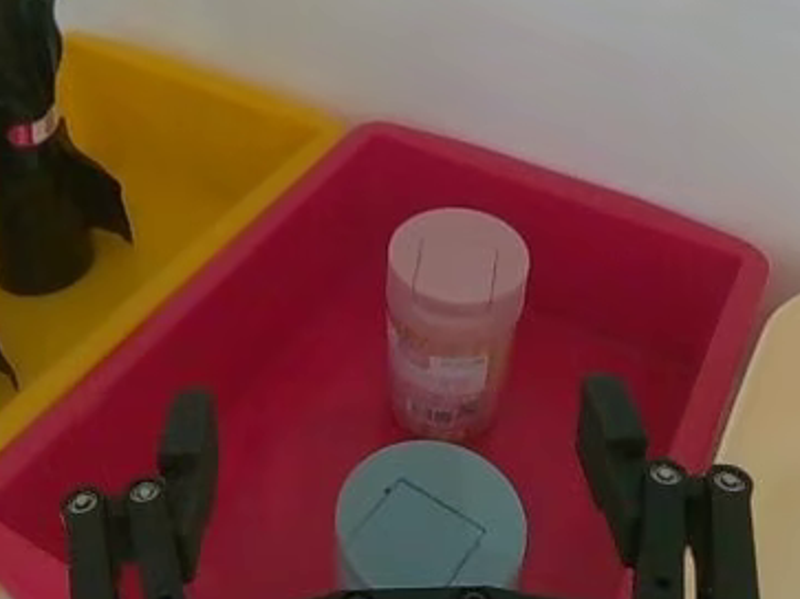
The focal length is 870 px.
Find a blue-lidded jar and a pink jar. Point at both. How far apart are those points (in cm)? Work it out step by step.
Blue-lidded jar: pixel (433, 523), depth ≈ 22.1 cm
Pink jar: pixel (452, 316), depth ≈ 29.0 cm
Gap across the image ≈ 4.7 cm
Depth gap = 29.0 - 22.1 = 6.9 cm
Straight-line distance = √(gap across the image² + depth gap²) = √(4.7² + 6.9²) = 8.3 cm
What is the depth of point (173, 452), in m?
0.155
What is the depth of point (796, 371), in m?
0.318
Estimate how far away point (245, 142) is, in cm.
41.6
